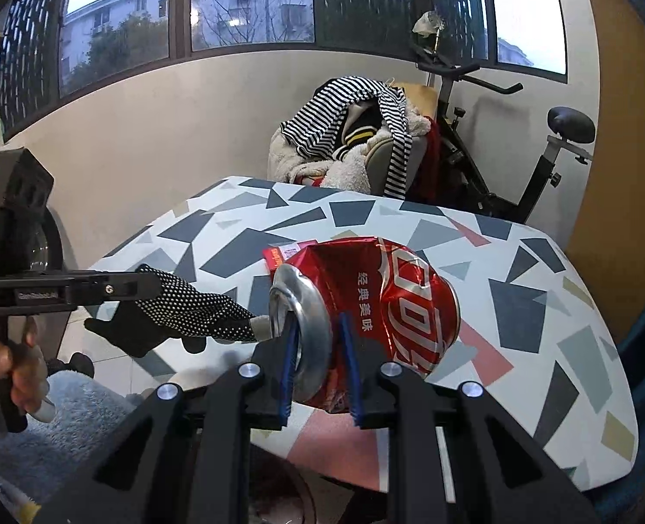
Operator: So which is further, pixel [449, 210] or pixel [131, 213]?
Robot: pixel [131, 213]
Operator: Quick check: how far is pixel [418, 274] from pixel [303, 388]? I need it in millimetres.
Robot: 83 millimetres
Operator: Camera-to-pixel [369, 77] range? I need it in millimetres.
Robot: 1150 millimetres
Operator: What's the camera's distance to pixel [229, 261]? I need it in millimetres.
Robot: 424 millimetres
Operator: Is pixel [200, 123] set back farther from the camera than pixel [418, 274]? Write 1 for yes and 0 for no.
Robot: 1
